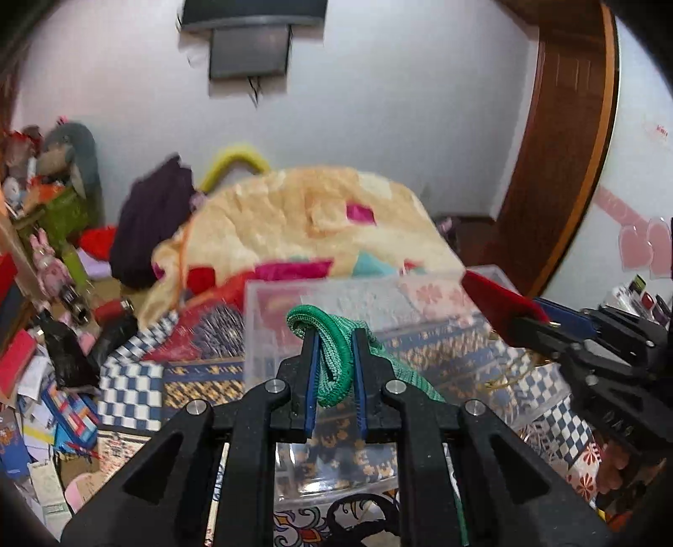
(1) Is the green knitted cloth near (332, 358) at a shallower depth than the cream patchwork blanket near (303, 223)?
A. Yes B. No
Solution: A
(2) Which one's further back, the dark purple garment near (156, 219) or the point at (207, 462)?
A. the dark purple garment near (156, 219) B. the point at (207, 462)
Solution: A
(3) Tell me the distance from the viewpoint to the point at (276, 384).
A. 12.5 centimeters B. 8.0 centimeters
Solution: B
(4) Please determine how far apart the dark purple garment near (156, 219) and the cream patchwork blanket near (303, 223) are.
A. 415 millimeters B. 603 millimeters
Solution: A
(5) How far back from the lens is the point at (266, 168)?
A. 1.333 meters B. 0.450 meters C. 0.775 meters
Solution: A
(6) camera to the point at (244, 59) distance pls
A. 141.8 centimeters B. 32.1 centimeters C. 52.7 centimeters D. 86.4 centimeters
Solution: D
